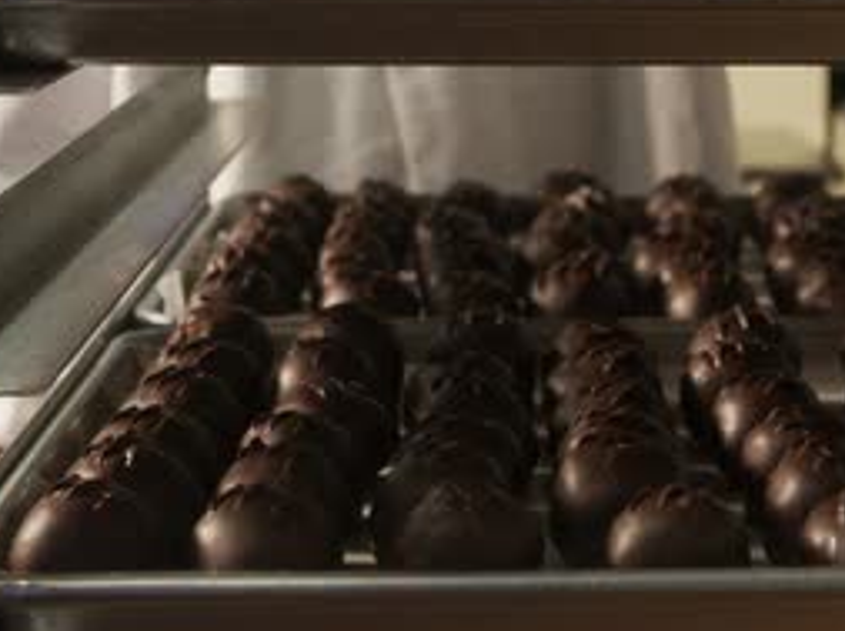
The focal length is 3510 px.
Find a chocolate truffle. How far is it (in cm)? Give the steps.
Position in the image: (465, 532)
Edge pixels: (375, 545), (542, 529)
Apparent size = sqrt((542 - 375)^2 + (545 - 529)^2) = 168 px
Physical size: about 4.8 cm
Distance = focal length * physical size / apparent size = 3510 * 4.8 / 168 = 100.3 cm
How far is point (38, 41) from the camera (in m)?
0.979
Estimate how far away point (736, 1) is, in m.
0.983
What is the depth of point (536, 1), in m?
0.978
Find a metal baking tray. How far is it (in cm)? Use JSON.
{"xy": [763, 15], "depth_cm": 99.0}
